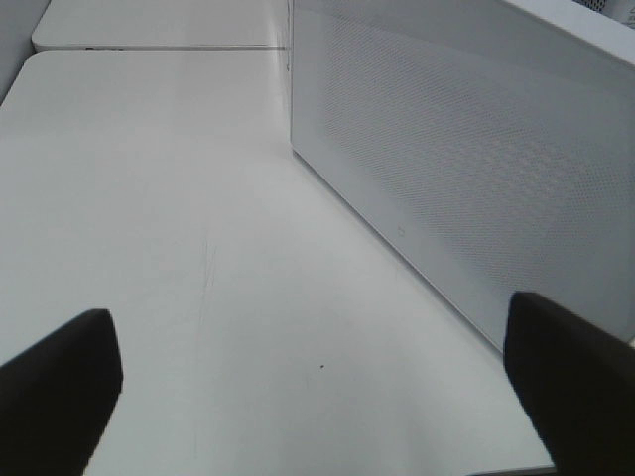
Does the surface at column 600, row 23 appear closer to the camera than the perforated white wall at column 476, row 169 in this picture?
yes
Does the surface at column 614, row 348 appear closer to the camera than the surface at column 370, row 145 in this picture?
yes
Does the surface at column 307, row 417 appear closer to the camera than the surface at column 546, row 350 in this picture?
no
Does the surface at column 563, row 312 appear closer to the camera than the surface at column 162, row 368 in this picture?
yes
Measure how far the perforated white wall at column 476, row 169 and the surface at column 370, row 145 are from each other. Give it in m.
Around 0.114 m, point to point.
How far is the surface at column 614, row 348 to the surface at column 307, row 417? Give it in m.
0.317 m or so.
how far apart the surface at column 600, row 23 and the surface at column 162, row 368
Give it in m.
Close to 0.372 m.
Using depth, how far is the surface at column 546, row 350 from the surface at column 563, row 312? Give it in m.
The distance is about 0.009 m.
